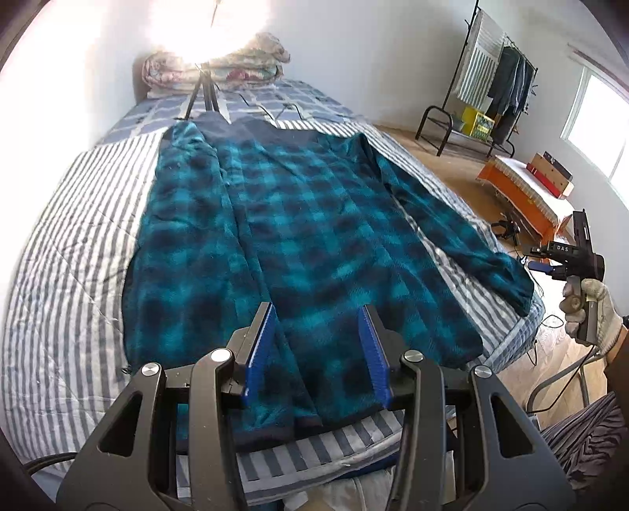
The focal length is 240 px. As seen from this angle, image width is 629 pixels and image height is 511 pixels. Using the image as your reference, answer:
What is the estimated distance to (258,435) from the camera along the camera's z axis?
0.143 meters

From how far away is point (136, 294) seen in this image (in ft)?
0.641

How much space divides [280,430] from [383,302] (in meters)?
0.171

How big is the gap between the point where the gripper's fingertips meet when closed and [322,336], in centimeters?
10.3

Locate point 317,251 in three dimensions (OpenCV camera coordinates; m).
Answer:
(0.002, 0.002, 0.299)

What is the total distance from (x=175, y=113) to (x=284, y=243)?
728mm

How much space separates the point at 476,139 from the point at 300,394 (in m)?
2.648

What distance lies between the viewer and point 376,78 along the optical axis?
160.2 cm

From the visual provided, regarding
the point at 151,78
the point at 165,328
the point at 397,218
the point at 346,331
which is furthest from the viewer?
the point at 151,78

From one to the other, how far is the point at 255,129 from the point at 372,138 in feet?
1.147

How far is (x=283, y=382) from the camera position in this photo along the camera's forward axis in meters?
0.174

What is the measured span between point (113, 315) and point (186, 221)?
143 millimetres

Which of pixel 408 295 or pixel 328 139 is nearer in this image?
pixel 408 295

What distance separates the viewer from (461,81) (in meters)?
1.394

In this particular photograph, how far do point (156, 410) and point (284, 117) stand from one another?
810 millimetres

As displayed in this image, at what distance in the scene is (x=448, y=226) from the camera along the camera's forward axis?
0.387 meters

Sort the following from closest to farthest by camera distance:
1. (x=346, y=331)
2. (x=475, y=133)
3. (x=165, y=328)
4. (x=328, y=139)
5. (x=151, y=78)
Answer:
(x=165, y=328), (x=346, y=331), (x=328, y=139), (x=151, y=78), (x=475, y=133)

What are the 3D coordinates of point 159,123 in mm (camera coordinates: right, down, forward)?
(-489, -398, 570)

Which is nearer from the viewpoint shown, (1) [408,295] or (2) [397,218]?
(1) [408,295]

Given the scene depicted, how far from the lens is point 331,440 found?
16.6 centimetres

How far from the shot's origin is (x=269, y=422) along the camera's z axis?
14.7 cm

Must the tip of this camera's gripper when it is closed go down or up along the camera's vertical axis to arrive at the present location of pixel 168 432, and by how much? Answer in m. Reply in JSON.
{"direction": "down", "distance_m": 0.023}

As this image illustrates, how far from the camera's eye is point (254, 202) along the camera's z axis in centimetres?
33.9

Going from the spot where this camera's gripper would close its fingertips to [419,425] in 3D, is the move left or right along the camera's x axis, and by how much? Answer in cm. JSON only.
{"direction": "right", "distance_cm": 2.6}

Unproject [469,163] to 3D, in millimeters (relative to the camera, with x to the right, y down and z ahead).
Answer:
(1483, -839, 1905)

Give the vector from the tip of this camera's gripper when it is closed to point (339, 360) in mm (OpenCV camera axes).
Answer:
(22, 67, 78)

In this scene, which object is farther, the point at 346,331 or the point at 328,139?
the point at 328,139
